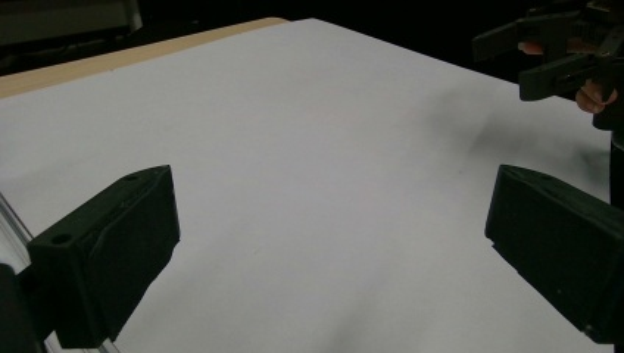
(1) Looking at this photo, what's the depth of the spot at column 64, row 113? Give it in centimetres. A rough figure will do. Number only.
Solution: 29
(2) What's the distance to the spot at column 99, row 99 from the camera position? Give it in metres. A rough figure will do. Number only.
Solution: 0.32
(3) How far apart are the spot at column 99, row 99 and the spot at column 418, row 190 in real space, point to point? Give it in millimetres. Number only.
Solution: 321
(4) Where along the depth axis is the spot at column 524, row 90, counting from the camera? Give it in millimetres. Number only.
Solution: 231
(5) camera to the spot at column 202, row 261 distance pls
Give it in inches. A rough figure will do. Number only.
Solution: 8
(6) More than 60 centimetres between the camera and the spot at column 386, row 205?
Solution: No.
